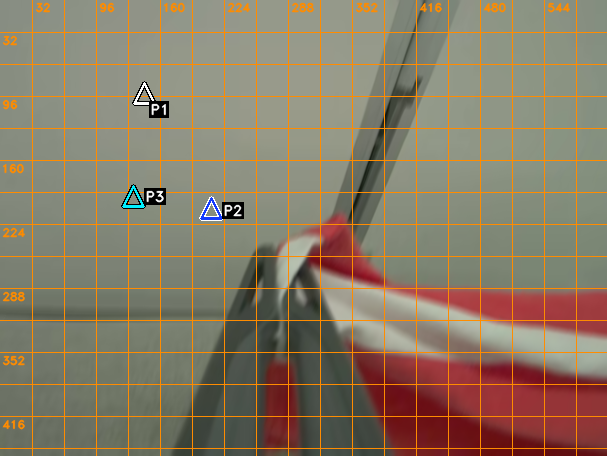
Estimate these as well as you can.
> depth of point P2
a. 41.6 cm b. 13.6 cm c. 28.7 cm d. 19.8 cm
a. 41.6 cm
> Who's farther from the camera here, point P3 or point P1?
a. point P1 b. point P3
b. point P3
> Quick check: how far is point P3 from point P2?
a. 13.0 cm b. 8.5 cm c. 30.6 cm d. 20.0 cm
b. 8.5 cm
